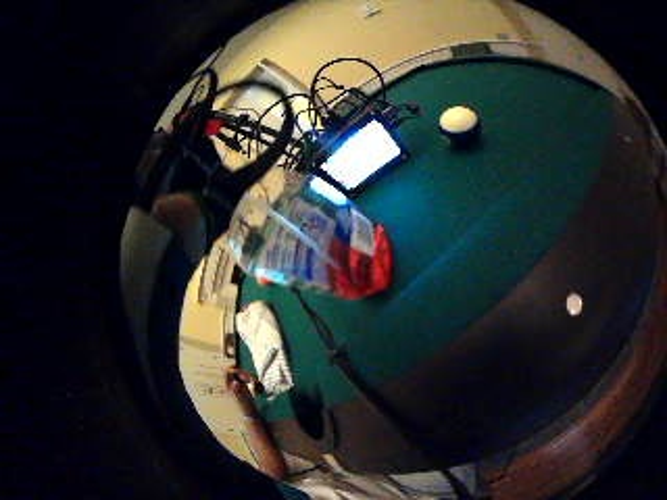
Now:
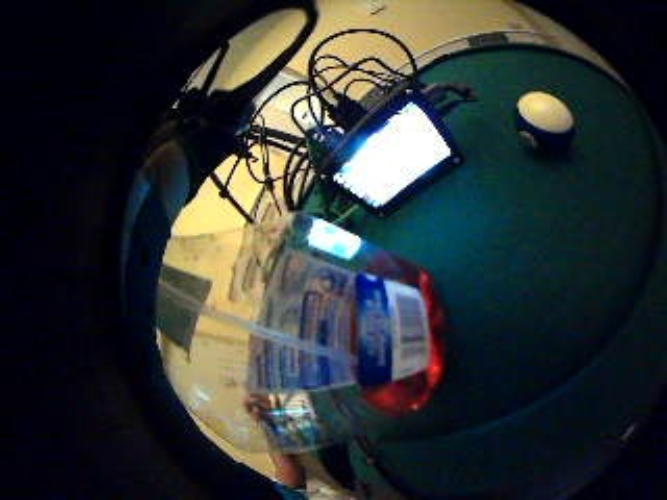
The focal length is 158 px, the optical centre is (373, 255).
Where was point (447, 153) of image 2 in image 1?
[398, 152]
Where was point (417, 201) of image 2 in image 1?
[377, 185]
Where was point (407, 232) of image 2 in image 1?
[369, 205]
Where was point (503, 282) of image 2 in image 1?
[423, 222]
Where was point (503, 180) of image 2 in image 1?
[431, 167]
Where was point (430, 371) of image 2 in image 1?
[376, 260]
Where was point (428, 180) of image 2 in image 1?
[384, 171]
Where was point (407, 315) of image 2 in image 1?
[362, 224]
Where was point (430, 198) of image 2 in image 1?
[385, 183]
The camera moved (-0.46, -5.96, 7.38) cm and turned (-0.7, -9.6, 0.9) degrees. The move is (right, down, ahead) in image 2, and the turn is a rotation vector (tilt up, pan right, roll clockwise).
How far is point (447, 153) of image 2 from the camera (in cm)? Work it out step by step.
Same point in image 1: (398, 152)
Lens distortion: too large to triangulate
Depth by eye ≈ 13.6 cm
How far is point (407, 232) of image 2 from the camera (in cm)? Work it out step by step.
Same point in image 1: (369, 205)
Lens distortion: small
Corrected for the turn = (369, 205) rotated by (0.7, 9.6, -0.9) degrees = (395, 202)
Shift in y = 202 - 232 = -30 px
Pixels from centre = 202 - 255 = -53 px
Depth = (focal length * move down - pixels from centre * move ahead) / shift = (158 * (-5.96) - (-53) * 7.38) / (-30) = (-941.68 - (-391.14)) / (-30) = -550.54 / (-30) = 18.4 cm
